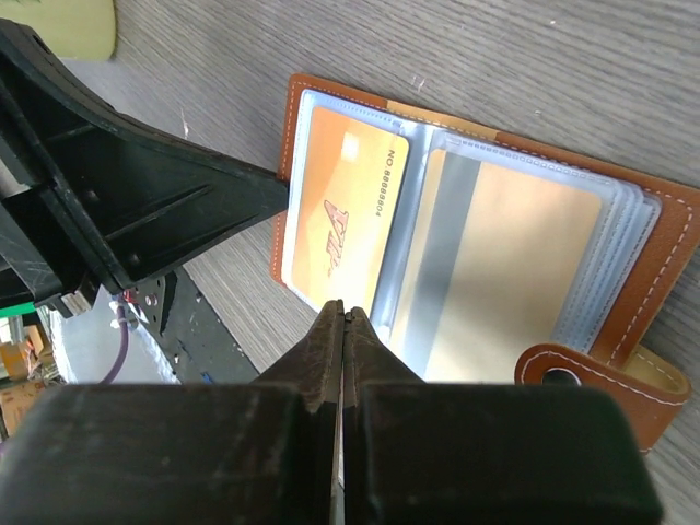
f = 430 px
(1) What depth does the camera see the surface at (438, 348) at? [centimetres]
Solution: 15.3 centimetres.
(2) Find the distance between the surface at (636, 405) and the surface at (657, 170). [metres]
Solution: 0.058 metres.
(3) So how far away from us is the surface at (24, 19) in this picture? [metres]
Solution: 0.285 metres.
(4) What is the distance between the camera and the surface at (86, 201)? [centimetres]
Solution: 15.9 centimetres.
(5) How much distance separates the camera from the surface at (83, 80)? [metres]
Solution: 0.405 metres.
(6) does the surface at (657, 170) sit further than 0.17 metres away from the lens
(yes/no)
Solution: No.
